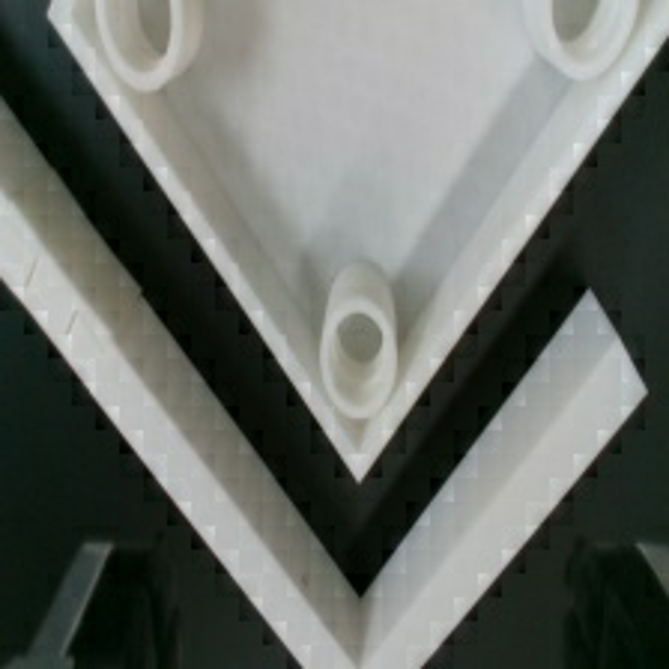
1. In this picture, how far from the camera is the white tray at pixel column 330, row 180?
approximately 20.9 cm
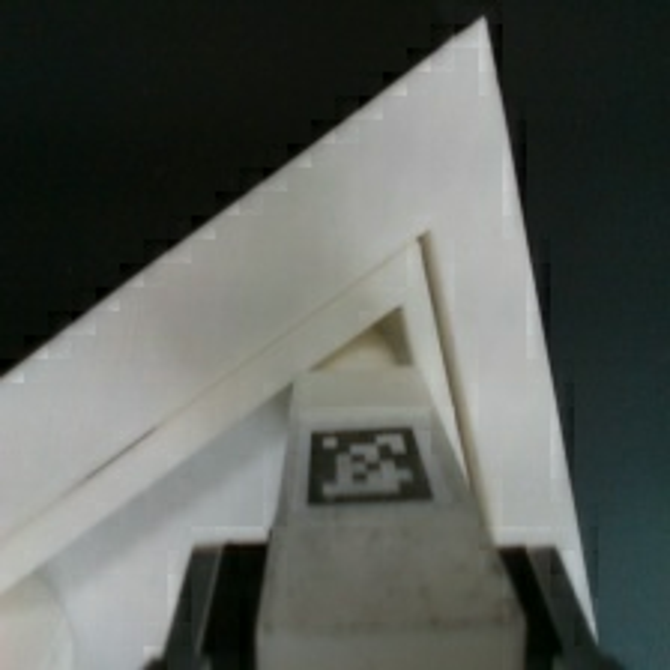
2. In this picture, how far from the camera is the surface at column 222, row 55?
approximately 13.2 cm
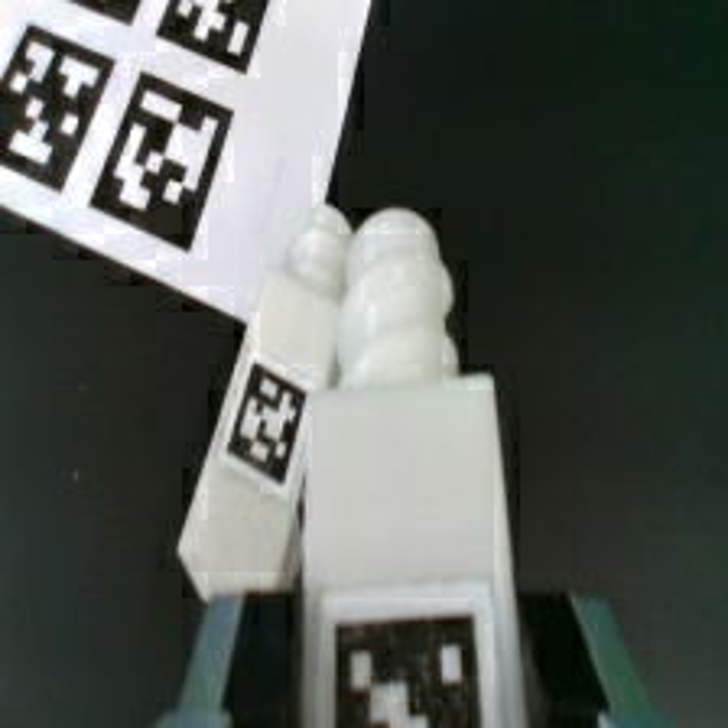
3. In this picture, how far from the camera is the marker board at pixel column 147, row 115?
approximately 23.7 cm
